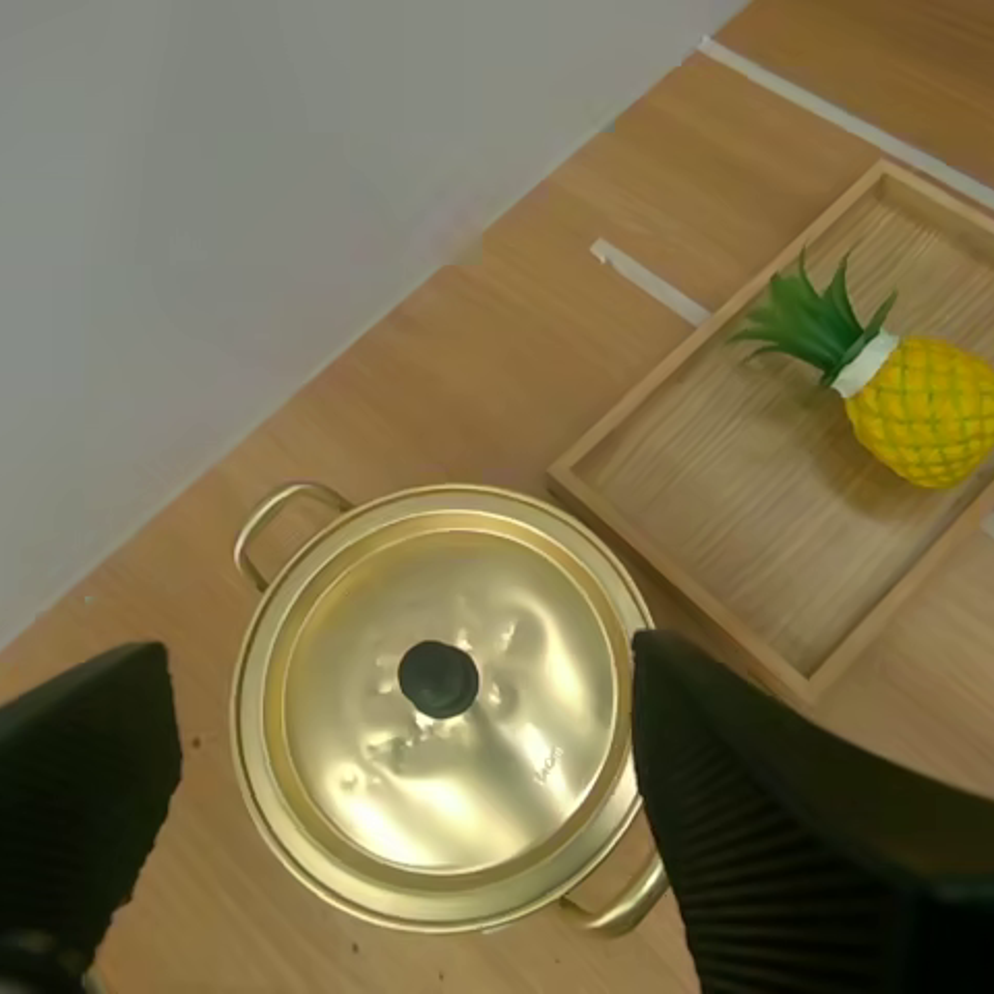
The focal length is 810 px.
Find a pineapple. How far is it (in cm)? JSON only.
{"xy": [930, 408], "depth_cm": 34.1}
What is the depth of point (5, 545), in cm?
37.9
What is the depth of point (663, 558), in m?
0.37
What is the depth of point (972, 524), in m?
0.36
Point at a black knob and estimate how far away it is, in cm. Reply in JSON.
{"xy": [437, 674], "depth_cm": 28.7}
